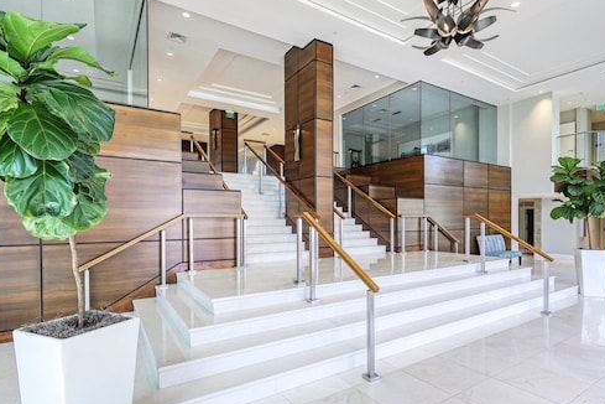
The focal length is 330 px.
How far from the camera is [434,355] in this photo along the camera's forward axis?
3.25 metres

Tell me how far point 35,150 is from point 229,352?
194 cm

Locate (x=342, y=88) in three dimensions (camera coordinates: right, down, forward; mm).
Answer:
(1204, -3289, 10063)

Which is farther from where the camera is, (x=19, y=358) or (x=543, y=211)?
(x=543, y=211)

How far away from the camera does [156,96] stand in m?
9.96

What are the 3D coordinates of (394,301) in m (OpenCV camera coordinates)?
(1.18, 1.28, 4.12)

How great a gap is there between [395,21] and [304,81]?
1983 mm

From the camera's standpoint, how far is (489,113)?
1088 cm

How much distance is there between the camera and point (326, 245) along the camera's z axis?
6.72 metres

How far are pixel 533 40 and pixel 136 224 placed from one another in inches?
331

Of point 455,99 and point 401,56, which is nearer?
point 401,56

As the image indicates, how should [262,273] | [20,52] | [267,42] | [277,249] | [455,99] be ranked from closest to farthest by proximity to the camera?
[20,52], [262,273], [277,249], [267,42], [455,99]

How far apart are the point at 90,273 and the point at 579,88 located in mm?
12585

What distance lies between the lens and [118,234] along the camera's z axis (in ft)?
14.9

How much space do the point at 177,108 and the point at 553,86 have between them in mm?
11296

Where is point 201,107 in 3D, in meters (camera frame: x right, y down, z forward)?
(-3.35, -3.12, 11.73)

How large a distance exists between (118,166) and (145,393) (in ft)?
10.3

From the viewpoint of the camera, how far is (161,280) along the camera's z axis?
4776mm

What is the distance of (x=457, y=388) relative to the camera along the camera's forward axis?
2.58 metres

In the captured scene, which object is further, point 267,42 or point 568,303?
point 267,42

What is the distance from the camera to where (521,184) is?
10292mm

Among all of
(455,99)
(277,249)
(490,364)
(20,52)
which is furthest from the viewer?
(455,99)

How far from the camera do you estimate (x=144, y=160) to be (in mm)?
4825
